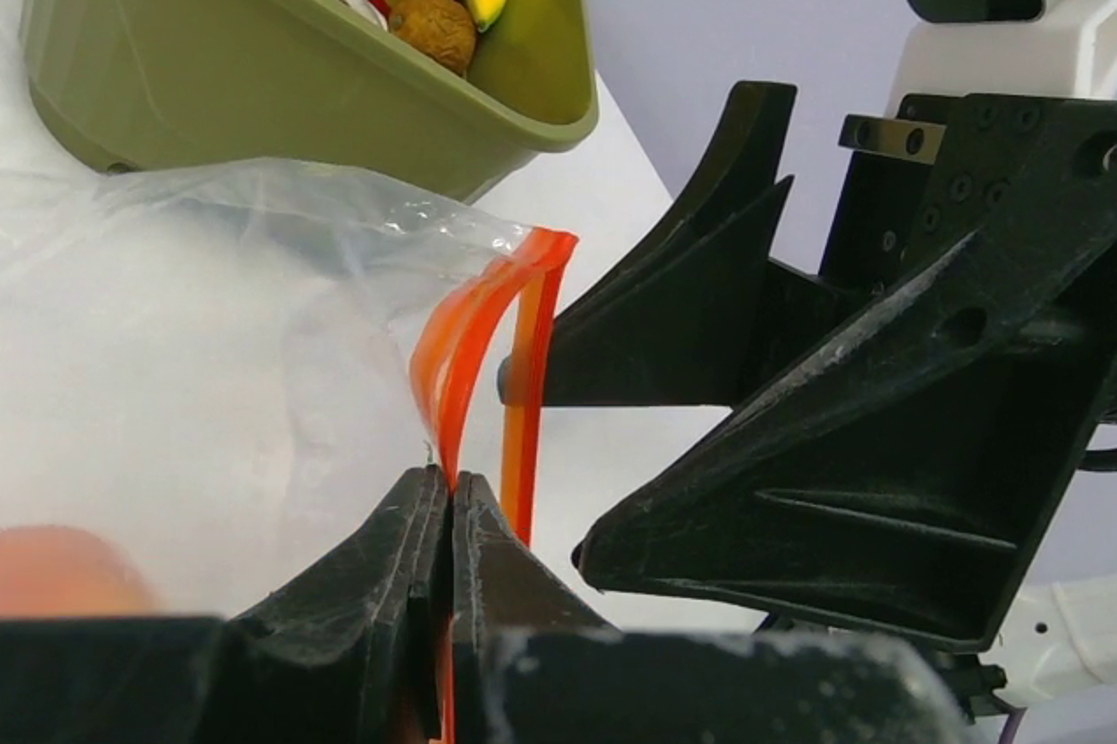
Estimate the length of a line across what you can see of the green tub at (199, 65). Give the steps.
Actual span ≈ 28.6 cm
Edge pixels: (30, 85), (593, 85)
Span in pixels = 593 - 30 = 563 px
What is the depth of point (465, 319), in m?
0.153
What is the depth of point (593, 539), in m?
0.151
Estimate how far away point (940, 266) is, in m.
0.139
